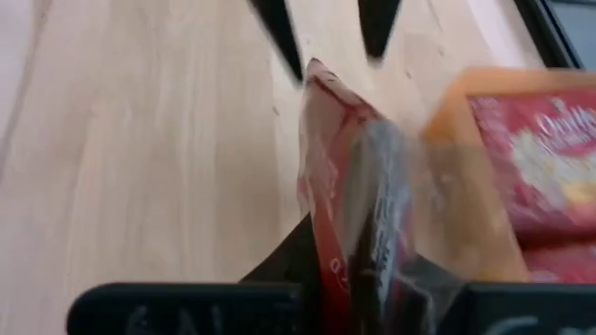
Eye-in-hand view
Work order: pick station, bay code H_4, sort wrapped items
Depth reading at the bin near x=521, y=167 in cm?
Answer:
20.7 cm.
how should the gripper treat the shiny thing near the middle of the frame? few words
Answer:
Grip gently, avoid crushing it.
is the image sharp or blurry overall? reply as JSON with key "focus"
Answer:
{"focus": "blurry"}
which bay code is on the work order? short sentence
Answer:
The bay code is H_4.
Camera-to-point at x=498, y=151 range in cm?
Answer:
21.0 cm.
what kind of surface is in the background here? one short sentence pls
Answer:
It's a light wood-look surface with visible grain.
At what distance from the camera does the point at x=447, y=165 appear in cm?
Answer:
22.9 cm.
